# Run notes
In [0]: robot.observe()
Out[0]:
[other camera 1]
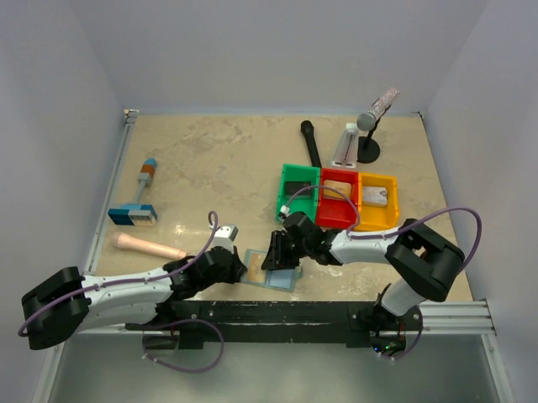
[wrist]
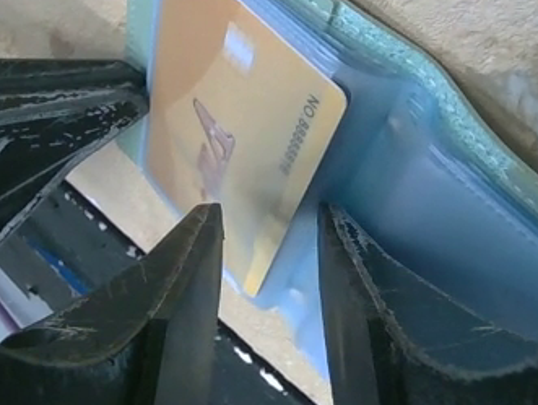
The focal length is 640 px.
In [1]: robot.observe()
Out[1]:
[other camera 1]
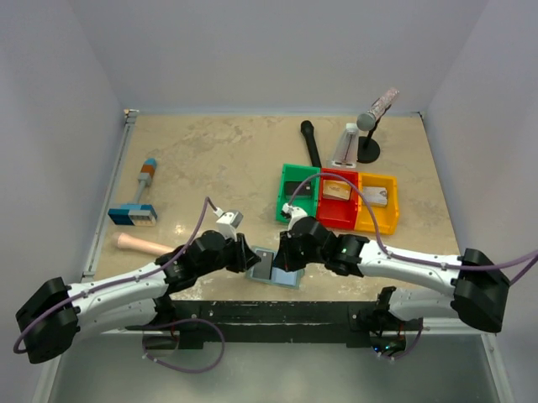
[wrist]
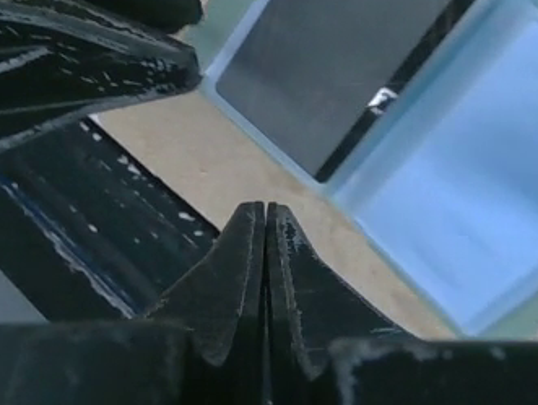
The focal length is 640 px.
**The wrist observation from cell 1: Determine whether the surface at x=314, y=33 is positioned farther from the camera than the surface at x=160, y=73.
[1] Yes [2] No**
1

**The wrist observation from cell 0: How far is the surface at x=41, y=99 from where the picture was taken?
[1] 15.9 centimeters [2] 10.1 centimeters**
1

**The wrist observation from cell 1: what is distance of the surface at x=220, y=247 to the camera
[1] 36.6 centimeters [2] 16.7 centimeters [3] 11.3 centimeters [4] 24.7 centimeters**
3

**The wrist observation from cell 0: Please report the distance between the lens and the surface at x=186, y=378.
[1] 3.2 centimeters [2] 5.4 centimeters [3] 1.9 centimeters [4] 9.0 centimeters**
4

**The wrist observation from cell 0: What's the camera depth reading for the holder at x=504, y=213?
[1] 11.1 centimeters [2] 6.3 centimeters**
1

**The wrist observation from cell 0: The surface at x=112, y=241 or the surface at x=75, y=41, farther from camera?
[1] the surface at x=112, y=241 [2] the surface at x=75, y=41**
1

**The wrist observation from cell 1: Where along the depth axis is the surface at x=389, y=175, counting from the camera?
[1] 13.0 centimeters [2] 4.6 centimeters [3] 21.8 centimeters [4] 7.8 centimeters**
3

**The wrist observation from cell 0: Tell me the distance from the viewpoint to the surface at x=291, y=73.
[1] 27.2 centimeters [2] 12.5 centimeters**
2

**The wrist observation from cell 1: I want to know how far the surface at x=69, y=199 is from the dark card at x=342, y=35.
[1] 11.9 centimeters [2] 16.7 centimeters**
2

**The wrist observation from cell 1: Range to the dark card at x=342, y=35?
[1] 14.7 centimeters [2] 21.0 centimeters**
2

